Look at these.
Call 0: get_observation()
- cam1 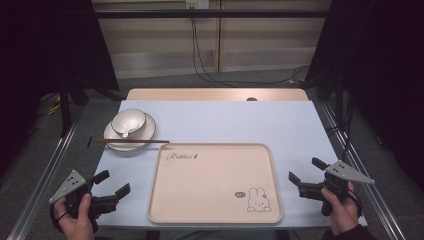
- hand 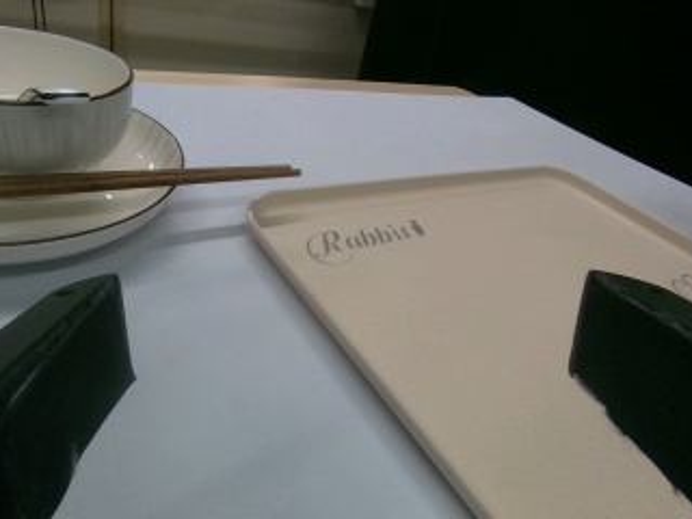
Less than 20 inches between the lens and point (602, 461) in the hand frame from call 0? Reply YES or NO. YES
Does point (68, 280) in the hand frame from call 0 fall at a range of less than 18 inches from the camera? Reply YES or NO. YES
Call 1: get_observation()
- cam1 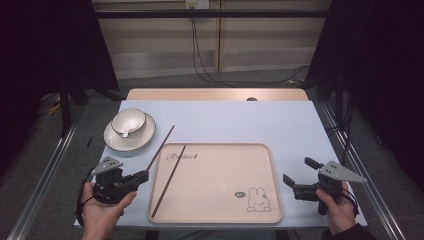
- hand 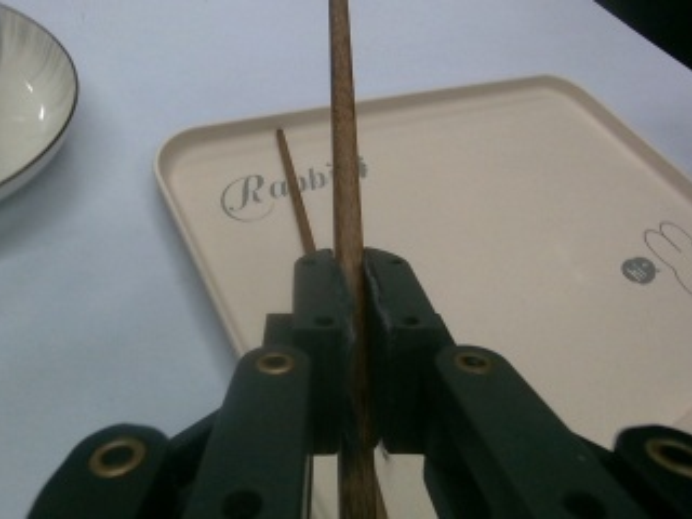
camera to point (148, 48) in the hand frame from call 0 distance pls 59.9 inches
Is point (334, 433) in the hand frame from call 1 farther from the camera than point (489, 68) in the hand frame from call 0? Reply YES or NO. NO
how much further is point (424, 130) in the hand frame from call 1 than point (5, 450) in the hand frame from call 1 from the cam 7.3 inches
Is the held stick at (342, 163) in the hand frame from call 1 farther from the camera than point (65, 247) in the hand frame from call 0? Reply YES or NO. NO
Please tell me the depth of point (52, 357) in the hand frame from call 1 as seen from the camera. 7.2 inches
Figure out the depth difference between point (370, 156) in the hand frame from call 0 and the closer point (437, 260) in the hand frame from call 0 4.5 inches
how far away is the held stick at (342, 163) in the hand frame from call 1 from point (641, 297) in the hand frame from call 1 10.4 inches
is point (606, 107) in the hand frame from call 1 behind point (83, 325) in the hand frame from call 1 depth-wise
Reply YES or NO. YES
